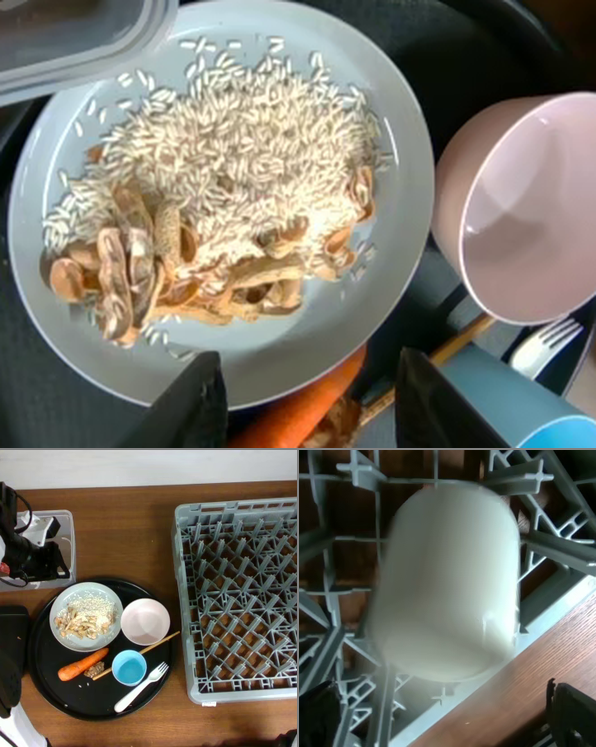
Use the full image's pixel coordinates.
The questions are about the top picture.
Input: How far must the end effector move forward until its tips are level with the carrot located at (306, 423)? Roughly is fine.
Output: Roughly 14 centimeters ahead of the tips.
